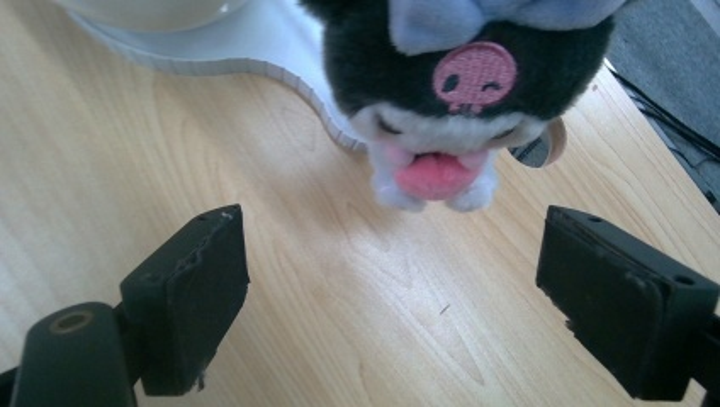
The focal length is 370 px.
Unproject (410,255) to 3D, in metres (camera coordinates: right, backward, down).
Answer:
(0.030, -0.221, 0.031)

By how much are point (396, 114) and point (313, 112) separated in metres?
0.137

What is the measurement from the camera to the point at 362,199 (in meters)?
0.221

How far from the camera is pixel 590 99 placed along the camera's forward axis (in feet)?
0.864

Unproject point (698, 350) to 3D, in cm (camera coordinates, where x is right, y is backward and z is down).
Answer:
(5.8, -6.3, 2.5)

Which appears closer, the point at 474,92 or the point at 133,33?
the point at 474,92

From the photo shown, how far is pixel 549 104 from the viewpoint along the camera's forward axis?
93 mm

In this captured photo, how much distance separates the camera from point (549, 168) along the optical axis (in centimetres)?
24.8

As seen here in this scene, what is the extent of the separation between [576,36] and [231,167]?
0.583ft

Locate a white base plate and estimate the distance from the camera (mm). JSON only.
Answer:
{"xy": [257, 38], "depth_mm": 213}

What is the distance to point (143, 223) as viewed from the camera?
198 mm

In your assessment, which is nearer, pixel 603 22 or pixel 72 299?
pixel 603 22

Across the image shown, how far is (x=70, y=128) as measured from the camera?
0.199 m

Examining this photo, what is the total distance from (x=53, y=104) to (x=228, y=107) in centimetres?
9.2

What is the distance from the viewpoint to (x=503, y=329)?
22.4 cm

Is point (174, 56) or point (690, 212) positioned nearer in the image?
point (174, 56)

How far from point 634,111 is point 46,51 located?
38.1cm

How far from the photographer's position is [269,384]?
7.73 inches
